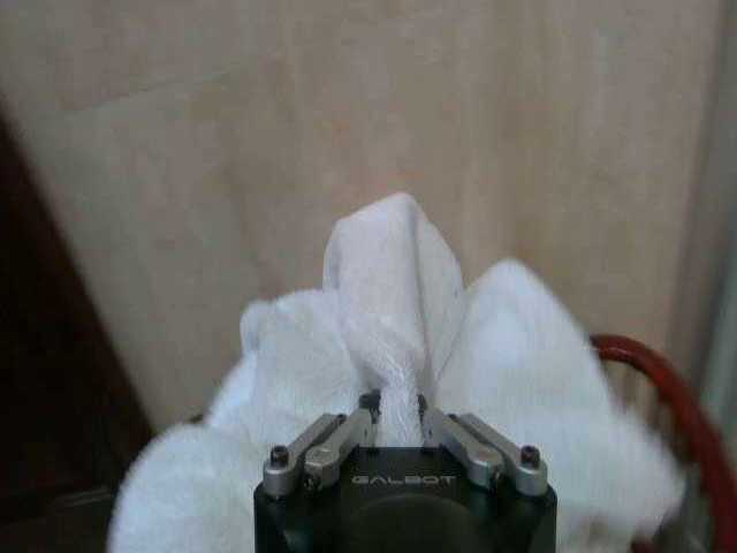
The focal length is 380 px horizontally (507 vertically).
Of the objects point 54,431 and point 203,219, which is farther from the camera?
point 54,431

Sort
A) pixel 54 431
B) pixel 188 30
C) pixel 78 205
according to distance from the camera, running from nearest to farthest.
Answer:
pixel 188 30, pixel 78 205, pixel 54 431

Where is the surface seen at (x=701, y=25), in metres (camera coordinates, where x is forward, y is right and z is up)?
(0.250, 0.219, 0.129)

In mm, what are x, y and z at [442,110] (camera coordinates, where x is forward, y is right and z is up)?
(266, 49, 93)

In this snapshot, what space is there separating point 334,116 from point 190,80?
101 millimetres

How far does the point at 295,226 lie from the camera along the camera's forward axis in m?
0.29

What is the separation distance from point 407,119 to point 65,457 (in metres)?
0.59

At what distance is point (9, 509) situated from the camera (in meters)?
0.56

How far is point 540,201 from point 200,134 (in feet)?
0.84

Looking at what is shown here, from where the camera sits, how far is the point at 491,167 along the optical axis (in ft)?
0.92

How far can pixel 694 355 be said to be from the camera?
315 mm

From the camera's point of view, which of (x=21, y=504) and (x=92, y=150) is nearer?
(x=92, y=150)

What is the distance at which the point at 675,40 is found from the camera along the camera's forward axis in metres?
0.25

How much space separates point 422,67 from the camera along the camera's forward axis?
0.841 feet

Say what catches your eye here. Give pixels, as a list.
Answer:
- towel [392,289]

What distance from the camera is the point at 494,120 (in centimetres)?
26.9

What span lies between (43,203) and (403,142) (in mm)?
269

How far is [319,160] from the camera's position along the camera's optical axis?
27.7 centimetres
